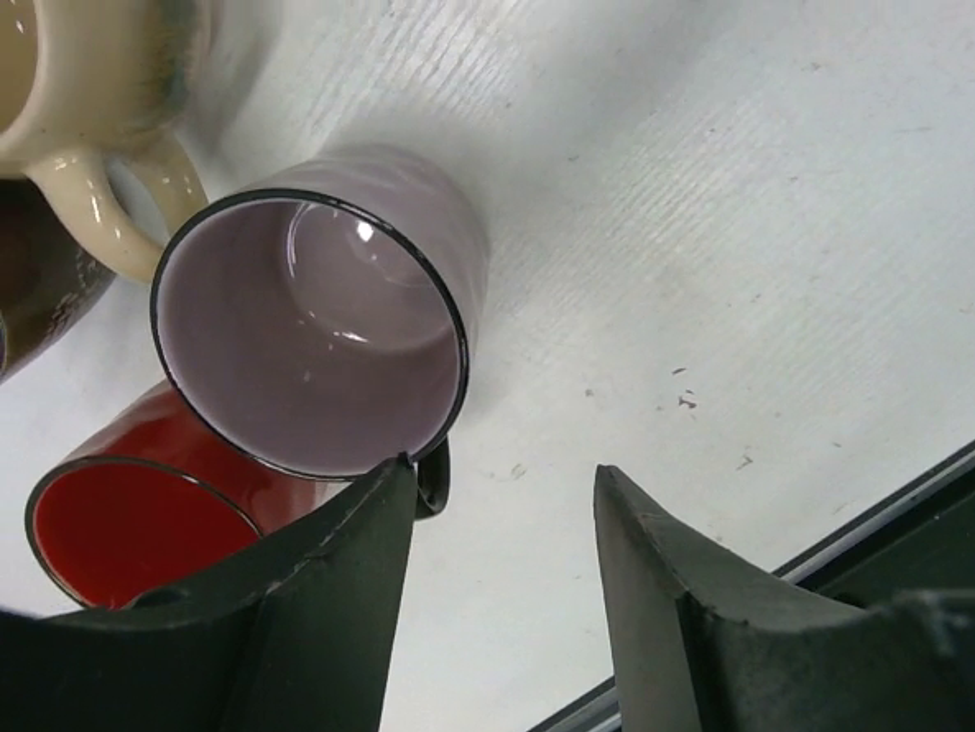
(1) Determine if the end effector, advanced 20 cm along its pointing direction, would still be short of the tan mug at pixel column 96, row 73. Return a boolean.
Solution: False
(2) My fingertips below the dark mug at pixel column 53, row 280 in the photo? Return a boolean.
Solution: True
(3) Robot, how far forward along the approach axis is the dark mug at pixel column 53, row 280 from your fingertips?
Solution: About 7.3 cm
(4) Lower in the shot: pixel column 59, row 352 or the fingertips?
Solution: The fingertips
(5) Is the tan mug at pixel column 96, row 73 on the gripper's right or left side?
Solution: Left
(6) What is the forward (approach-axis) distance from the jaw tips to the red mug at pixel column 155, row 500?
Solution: About 5.6 cm
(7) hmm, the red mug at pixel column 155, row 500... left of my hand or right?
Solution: Left
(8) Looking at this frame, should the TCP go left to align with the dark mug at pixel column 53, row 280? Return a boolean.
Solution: True
